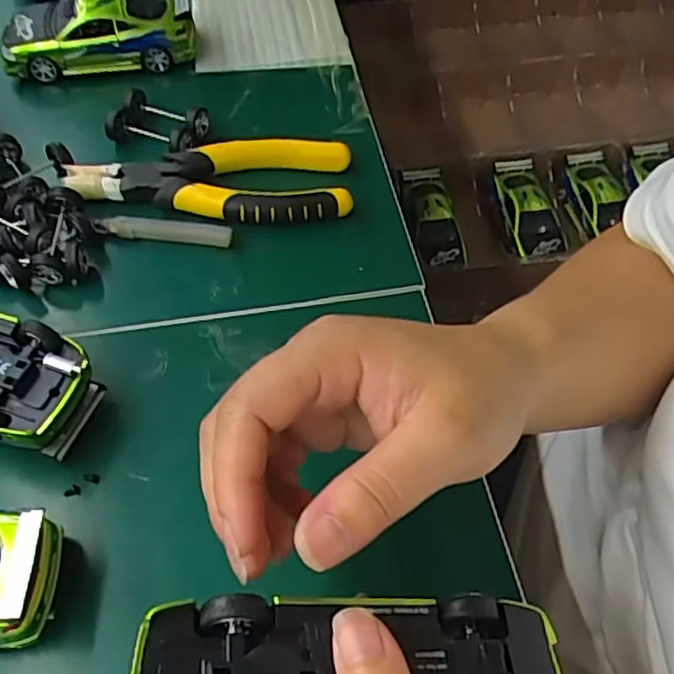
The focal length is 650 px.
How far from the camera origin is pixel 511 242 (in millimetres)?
658

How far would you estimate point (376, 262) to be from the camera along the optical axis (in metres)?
0.369

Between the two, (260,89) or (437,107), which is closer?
(260,89)

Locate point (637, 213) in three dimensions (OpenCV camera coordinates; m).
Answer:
(0.147, -0.060, 0.334)

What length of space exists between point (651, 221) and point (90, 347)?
0.927ft

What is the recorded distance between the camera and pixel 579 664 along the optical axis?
31.0 cm

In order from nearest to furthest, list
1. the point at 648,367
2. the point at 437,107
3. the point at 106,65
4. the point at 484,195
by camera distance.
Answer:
the point at 648,367 < the point at 106,65 < the point at 484,195 < the point at 437,107

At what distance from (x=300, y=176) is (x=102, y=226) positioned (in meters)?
0.123

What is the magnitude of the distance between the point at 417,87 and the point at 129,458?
606 millimetres

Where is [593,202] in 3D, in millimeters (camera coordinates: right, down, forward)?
(257, -134, 683)

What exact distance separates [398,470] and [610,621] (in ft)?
0.634

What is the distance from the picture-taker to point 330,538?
0.180 meters

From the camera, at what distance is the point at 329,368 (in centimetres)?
20.2

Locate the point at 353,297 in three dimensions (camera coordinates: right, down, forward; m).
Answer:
(0.009, -0.021, 0.356)

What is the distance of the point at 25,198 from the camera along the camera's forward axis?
1.189 ft

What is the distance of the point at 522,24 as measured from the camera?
0.905 metres

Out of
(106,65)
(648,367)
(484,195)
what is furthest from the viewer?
(484,195)

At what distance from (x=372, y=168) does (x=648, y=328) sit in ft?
0.603

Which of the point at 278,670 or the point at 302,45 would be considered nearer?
the point at 278,670

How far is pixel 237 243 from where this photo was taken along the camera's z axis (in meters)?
0.374

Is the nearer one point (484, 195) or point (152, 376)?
point (152, 376)

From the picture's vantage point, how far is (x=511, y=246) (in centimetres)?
65.4

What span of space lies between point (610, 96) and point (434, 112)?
222 mm
